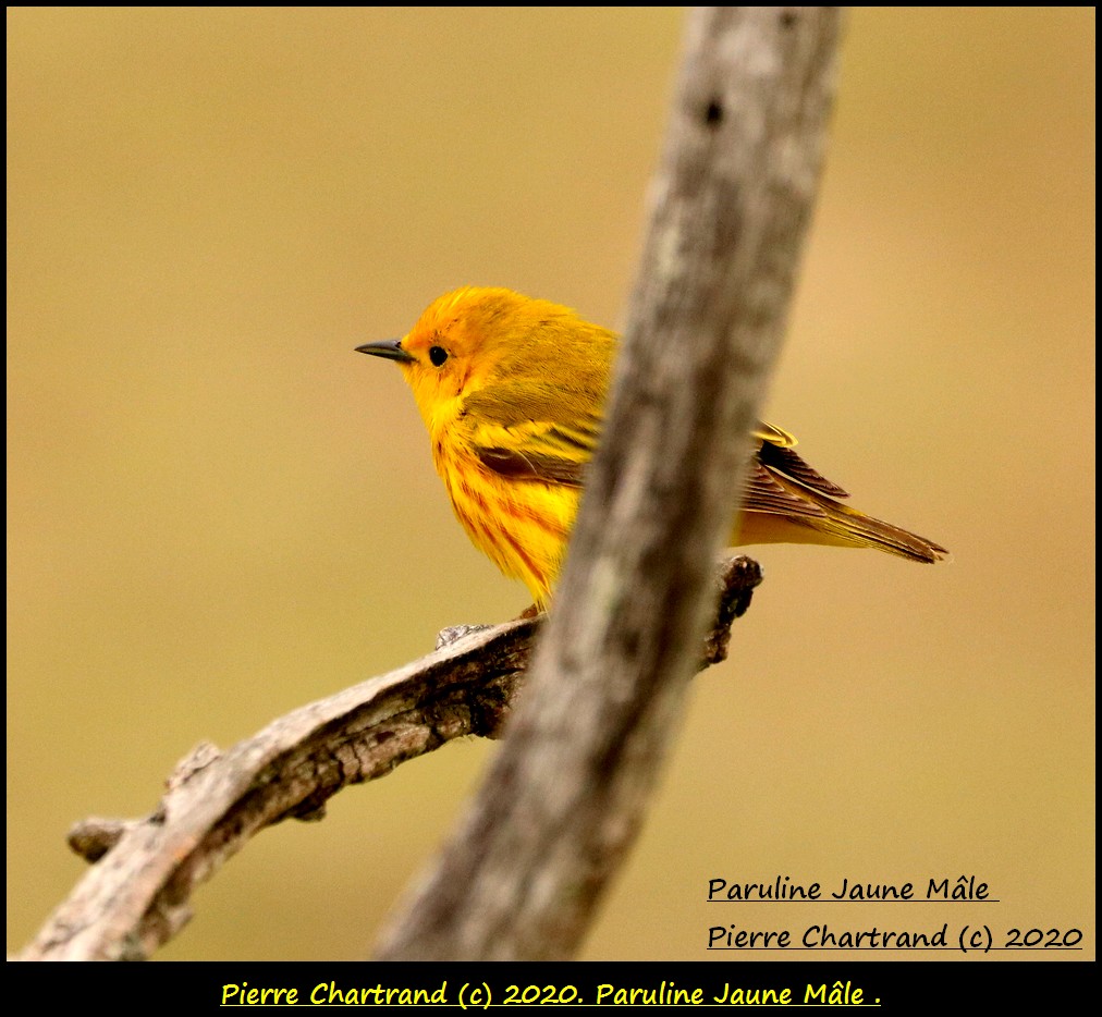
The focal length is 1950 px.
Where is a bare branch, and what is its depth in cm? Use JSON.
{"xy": [649, 497], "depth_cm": 32.9}
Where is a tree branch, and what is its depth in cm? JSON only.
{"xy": [300, 777], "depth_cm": 41.0}
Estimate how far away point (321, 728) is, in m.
0.410
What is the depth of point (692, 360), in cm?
32.6
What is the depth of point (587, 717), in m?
0.333
